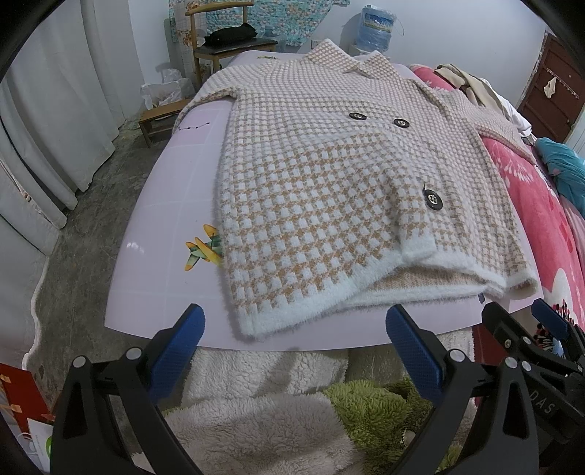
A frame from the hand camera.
Operator: Ranking the surface at (109,316) and the surface at (174,172) by distance from the camera, which comes out farther?
Robot: the surface at (174,172)
Operator: Say whether the surface at (262,289) is located less than 21 cm from the camera that shot this. (yes/no)
Robot: yes
Operator: Does the surface at (238,380) fall at a range of less than 30 cm from the camera? (yes/no)
Robot: yes
